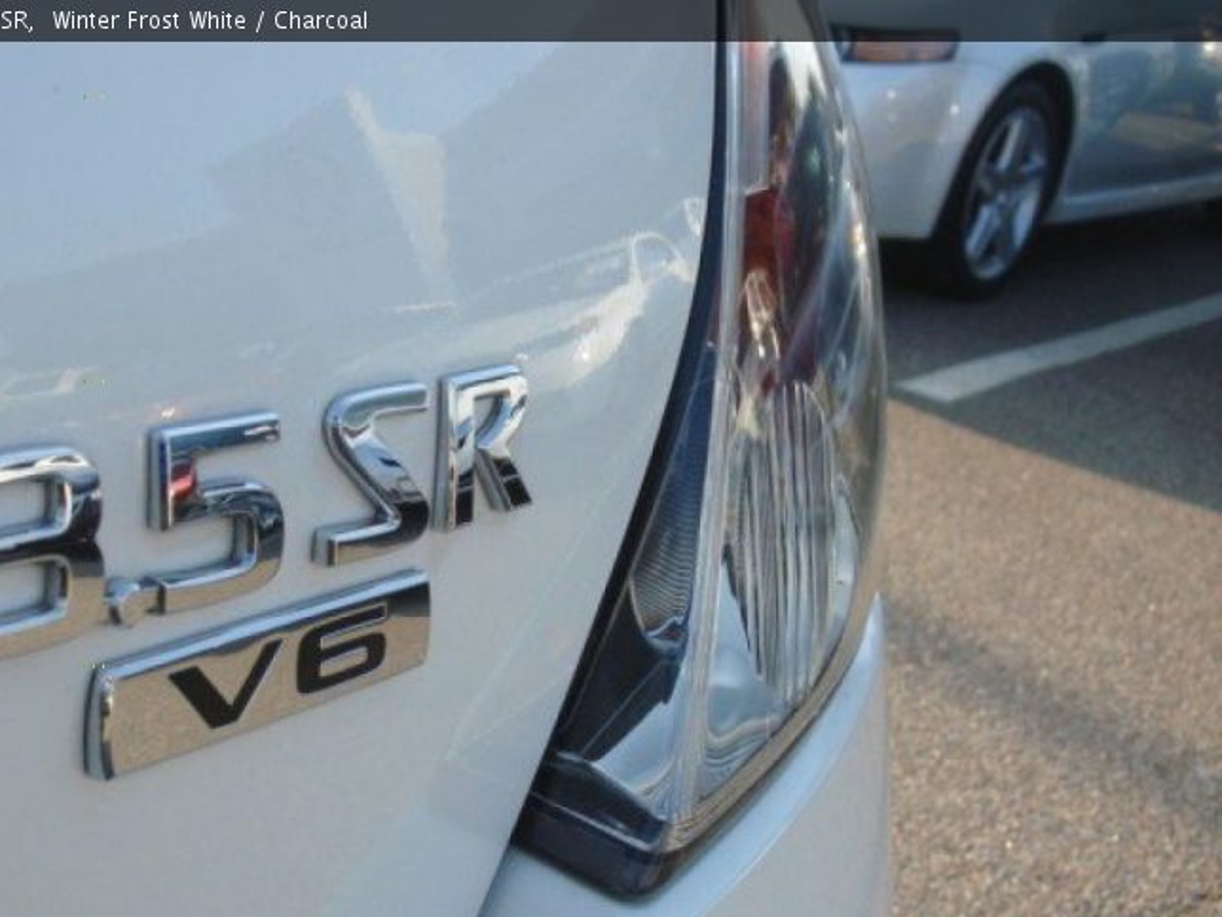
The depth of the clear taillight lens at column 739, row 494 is 78 cm.
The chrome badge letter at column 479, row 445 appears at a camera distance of 70 cm.
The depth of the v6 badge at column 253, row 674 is 66 cm.
